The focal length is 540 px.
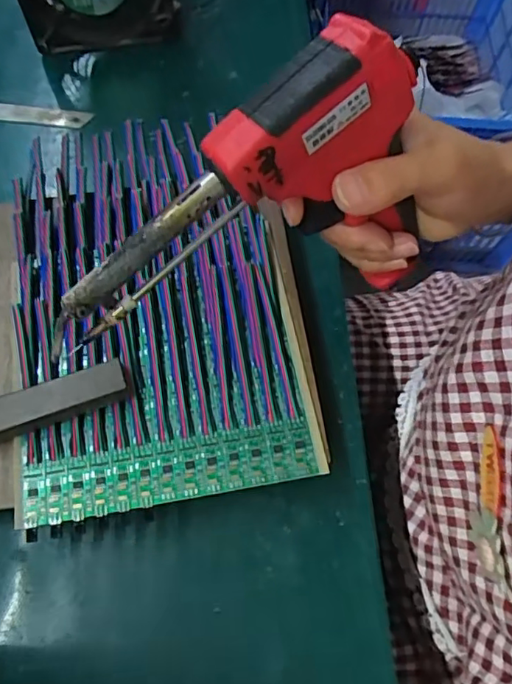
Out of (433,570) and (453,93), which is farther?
(453,93)

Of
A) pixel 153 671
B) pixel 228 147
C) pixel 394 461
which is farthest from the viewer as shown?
pixel 394 461

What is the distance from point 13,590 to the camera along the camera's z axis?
293 mm

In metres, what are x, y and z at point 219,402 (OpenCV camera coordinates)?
(-0.021, 0.034, 0.306)

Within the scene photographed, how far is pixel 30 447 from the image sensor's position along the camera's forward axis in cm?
29.2

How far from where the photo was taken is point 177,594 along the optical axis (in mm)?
296

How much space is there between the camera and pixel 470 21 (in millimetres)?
1327

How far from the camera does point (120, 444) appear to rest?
0.295 m

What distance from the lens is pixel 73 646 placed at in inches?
11.17

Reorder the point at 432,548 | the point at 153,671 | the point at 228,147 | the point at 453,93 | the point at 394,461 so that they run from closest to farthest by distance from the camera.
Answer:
the point at 228,147 → the point at 153,671 → the point at 432,548 → the point at 394,461 → the point at 453,93

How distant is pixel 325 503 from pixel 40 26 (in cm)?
43.2

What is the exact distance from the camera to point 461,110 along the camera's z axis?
3.880 ft

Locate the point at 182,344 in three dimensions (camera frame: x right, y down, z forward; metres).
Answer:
(-0.044, 0.002, 0.319)

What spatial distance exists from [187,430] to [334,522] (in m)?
0.098

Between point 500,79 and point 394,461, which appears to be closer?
point 394,461

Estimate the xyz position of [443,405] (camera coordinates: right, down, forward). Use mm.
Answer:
(98, 33, 294)

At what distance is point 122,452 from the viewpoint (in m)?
0.293

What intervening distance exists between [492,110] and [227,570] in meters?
1.240

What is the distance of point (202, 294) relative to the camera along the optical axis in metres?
0.329

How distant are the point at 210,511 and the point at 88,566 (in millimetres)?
73

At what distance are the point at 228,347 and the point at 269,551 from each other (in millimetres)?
116

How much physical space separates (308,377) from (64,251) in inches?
6.62
